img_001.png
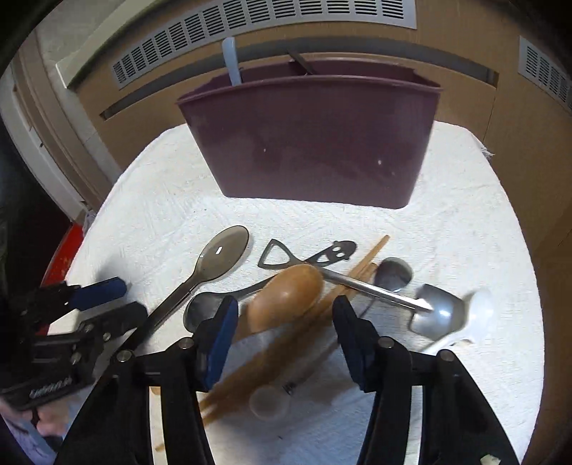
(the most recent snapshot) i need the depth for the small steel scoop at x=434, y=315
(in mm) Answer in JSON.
{"answer_mm": 109}
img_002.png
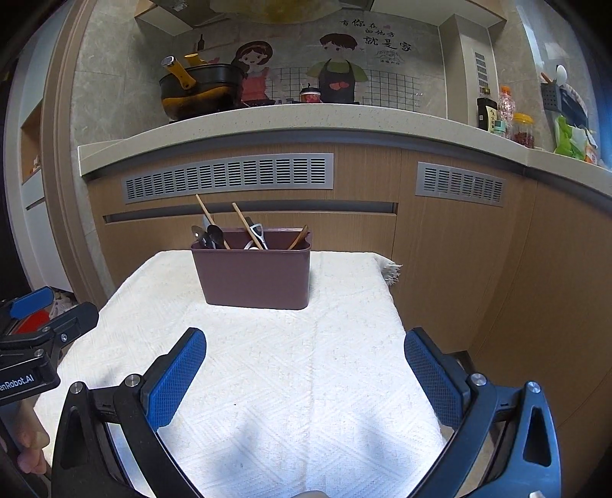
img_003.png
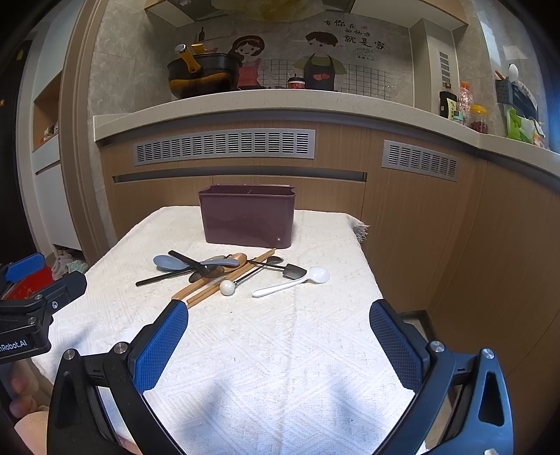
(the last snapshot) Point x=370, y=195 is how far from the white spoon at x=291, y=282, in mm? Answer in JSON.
{"answer_mm": 398}
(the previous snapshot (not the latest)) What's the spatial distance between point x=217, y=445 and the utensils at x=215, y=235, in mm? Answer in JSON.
{"answer_mm": 322}
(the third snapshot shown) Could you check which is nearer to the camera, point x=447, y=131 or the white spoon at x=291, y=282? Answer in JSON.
{"answer": "white spoon at x=291, y=282"}
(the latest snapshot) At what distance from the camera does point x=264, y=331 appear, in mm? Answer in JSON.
{"answer_mm": 244}
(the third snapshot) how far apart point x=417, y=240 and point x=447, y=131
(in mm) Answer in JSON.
{"answer_mm": 372}
